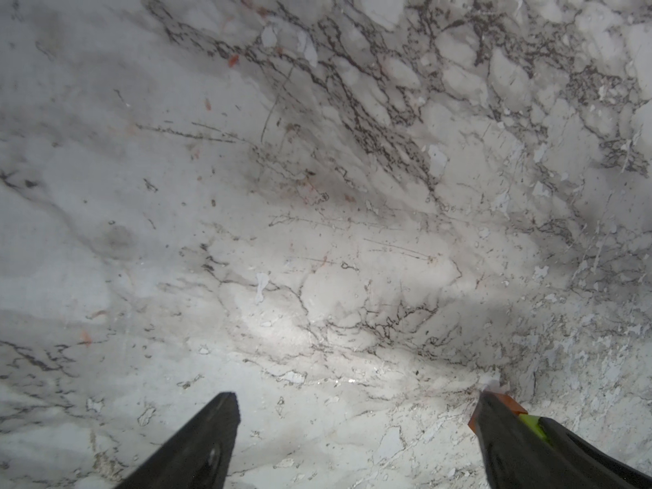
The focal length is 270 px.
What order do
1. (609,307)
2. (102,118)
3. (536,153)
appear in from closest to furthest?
1. (102,118)
2. (536,153)
3. (609,307)

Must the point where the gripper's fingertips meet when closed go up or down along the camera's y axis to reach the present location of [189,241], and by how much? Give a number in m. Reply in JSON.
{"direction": "up", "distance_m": 0.053}

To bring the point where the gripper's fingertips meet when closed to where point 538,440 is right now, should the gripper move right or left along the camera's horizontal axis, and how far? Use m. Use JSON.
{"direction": "right", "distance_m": 0.044}

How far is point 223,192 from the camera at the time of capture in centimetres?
13.9

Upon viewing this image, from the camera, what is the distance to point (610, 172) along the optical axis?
0.192 metres

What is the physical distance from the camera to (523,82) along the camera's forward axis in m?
0.161

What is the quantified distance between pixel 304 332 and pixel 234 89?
0.402 ft

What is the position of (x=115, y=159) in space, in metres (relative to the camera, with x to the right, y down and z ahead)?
(-0.089, -0.034, 0.127)

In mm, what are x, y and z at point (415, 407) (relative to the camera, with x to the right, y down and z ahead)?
(66, 113, 195)

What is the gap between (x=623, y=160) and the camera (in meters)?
0.193

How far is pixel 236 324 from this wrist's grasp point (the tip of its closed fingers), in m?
0.083

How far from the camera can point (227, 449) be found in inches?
3.62

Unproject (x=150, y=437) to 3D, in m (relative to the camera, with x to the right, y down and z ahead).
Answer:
(-0.093, 0.097, 0.156)

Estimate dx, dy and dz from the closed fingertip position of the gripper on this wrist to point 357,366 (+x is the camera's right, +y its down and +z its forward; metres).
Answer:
(0.012, 0.022, 0.082)

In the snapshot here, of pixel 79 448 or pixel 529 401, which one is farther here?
pixel 529 401

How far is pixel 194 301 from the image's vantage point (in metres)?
0.146

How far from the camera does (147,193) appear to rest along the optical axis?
132 millimetres

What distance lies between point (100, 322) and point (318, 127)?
13.6cm

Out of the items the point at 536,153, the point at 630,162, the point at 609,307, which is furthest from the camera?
the point at 609,307

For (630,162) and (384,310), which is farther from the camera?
(630,162)

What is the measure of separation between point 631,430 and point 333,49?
473 millimetres

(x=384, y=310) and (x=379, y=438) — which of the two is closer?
(x=384, y=310)

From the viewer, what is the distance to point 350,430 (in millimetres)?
186

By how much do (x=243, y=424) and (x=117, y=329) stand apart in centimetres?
8.4

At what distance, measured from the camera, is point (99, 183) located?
0.128 m

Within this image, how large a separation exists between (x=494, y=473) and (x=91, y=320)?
17.3cm

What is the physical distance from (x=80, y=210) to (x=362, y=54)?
0.478 feet
